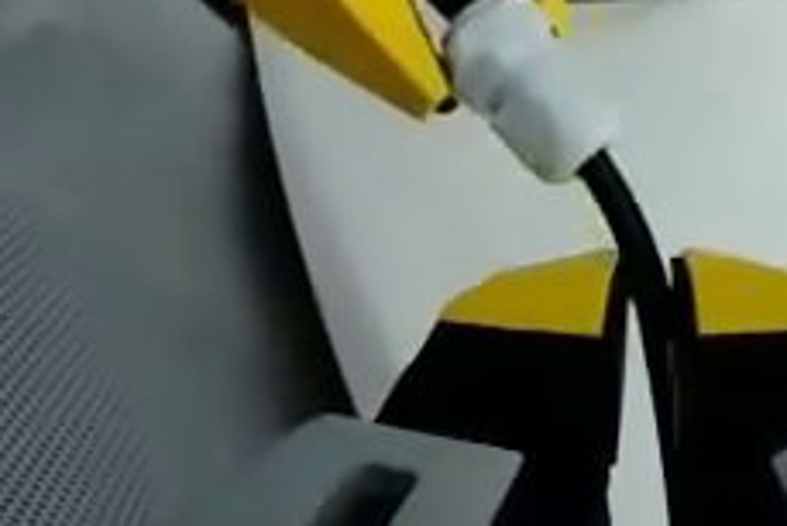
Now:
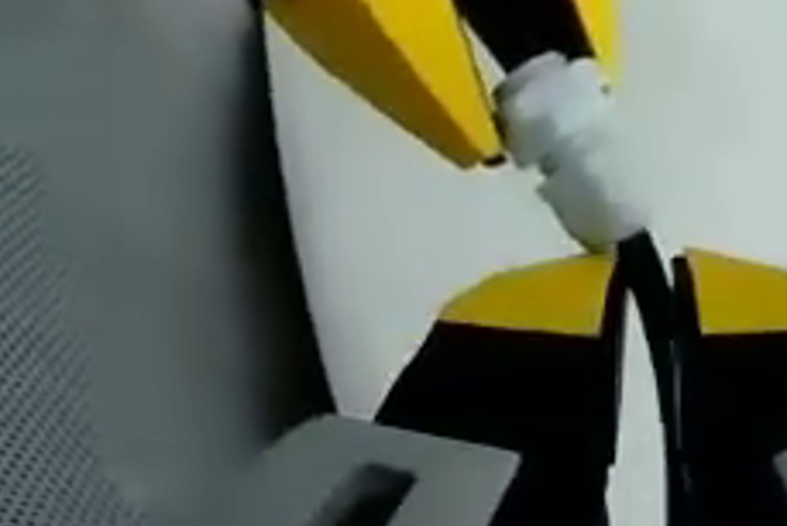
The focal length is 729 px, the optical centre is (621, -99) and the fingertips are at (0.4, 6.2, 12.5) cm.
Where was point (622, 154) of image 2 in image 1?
[568, 81]
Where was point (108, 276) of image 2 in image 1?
[124, 320]
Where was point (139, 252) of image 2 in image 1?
[152, 291]
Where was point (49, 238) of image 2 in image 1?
[62, 281]
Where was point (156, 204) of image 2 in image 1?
[166, 246]
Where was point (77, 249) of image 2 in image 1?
[91, 297]
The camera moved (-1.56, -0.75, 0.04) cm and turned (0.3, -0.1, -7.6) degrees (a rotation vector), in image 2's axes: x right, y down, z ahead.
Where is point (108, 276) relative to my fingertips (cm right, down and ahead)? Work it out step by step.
Match in image 1: (124, 320)
Lens distortion: too large to triangulate
Depth ≈ 18.5 cm
Right of the camera ≈ -18.3 cm
Down from the camera ≈ 13.3 cm
From the fingertips = (right, down, depth) - fingertips = (-18.3, 13.3, 18.5) - (0.4, 6.2, 12.5) = (-18.7, 7.1, 6.0) cm
If I closed now, would that point be between the fingertips? no
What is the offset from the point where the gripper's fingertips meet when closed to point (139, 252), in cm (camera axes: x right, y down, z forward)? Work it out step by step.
Match in image 1: (152, 291)
Lens distortion: too large to triangulate
Depth ≈ 20.5 cm
Right of the camera ≈ -18.1 cm
Down from the camera ≈ 13.1 cm
From the fingertips = (right, down, depth) - fingertips = (-18.1, 13.1, 20.5) - (0.4, 6.2, 12.5) = (-18.5, 6.9, 8.0) cm
If I closed now, would that point be between the fingertips? no
